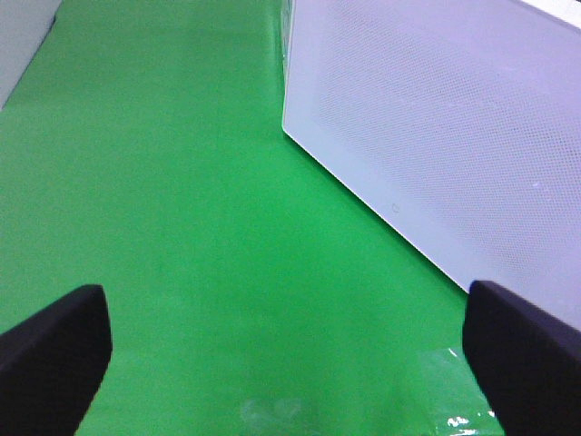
Estimate the distance from the camera to the spot at pixel (323,323). Report lengths in centimetres. Roughly is fine. Return JSON. -> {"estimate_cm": 38}
Using depth, how far is the spot at pixel (542,179) from the spot at pixel (494,212) in centimetres? Roughly is fine. Return JSON. -> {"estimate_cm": 5}
Can you estimate how far the spot at pixel (285,368) is from the spot at pixel (275,64) in centimetres? Roughly is fine. Return JSON. -> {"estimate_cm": 42}
Looking at this photo, what's the depth of the spot at pixel (275,64) in centimetres? Roughly is fine. Return JSON. -> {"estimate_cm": 62}
Give me the depth of the spot at pixel (239,194). Report lengths in centimetres. Roughly is fine. Return JSON. -> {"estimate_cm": 47}
Distance from camera to the spot at pixel (542,179): does it exceed 18cm? Return JSON. -> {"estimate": true}
